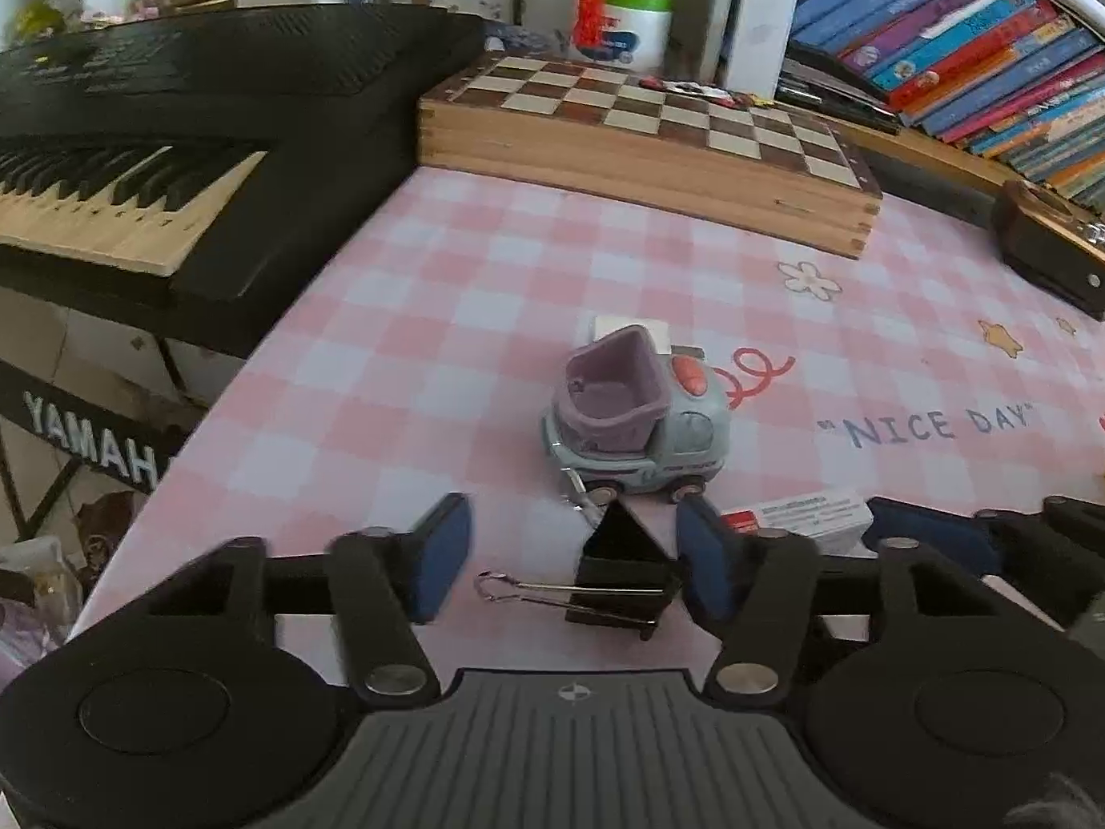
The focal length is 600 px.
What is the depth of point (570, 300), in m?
0.278
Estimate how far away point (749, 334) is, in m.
0.276
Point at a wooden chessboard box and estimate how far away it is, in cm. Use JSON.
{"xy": [545, 122], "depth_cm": 33.3}
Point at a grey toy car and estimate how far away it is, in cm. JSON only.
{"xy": [639, 418], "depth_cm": 17.4}
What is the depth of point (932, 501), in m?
0.212
